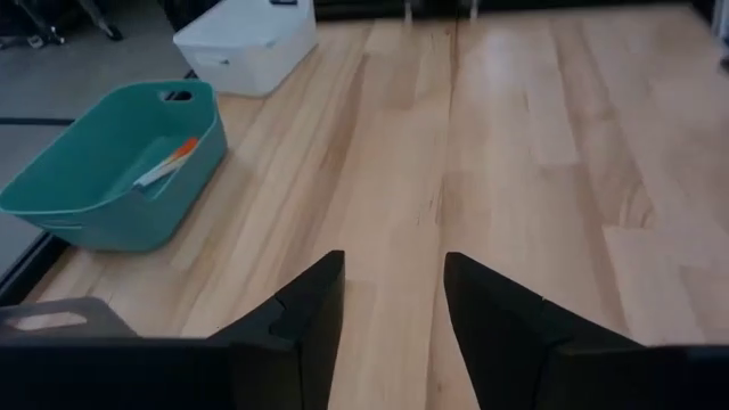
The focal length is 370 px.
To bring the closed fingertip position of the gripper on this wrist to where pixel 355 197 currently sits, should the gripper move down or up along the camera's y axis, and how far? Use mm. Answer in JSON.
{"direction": "up", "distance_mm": 30}

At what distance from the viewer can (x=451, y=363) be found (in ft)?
0.865

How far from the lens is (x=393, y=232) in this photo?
1.132 feet

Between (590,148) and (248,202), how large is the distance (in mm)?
364

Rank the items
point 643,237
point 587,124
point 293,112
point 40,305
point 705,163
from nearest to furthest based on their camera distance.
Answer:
point 40,305
point 643,237
point 705,163
point 587,124
point 293,112

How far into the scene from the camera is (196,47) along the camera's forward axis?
19.44 inches

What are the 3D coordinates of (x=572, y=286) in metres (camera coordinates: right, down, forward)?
(0.162, 0.061, 0.288)

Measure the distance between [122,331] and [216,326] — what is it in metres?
0.075

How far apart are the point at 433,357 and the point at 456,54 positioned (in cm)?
43.7

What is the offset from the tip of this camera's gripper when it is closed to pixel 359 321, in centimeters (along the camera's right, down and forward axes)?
(-1.6, 7.1, 18.4)

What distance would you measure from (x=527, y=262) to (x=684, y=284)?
0.366ft

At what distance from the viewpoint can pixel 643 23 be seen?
1.722 ft

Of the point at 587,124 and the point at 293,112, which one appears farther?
the point at 293,112

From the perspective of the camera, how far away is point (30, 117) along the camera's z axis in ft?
7.474

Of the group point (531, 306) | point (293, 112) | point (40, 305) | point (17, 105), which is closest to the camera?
point (531, 306)

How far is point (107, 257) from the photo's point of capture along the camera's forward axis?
0.371 meters

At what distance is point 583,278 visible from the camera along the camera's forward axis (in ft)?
0.955

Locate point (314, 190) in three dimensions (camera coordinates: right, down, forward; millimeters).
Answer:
(-55, -19, 395)

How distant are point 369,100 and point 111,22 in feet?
12.024

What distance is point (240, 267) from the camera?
34.3 centimetres

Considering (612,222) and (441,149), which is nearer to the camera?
(612,222)

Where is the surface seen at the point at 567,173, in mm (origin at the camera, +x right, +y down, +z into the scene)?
(199, -35, 363)

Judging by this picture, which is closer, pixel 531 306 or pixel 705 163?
pixel 531 306

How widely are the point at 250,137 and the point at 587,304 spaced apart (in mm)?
408

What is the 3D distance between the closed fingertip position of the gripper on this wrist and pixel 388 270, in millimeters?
214

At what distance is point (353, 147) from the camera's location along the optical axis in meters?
0.433

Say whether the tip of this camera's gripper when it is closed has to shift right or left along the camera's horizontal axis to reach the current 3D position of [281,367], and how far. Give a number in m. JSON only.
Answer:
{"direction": "left", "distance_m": 0.022}
